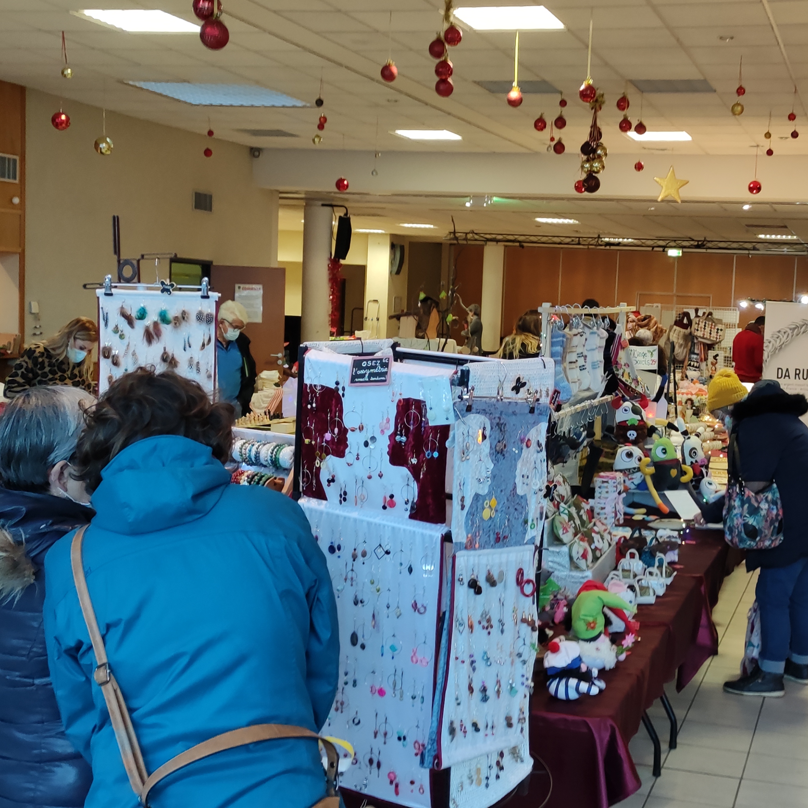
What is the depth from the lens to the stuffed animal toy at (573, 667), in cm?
325.6
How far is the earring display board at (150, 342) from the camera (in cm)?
325.6
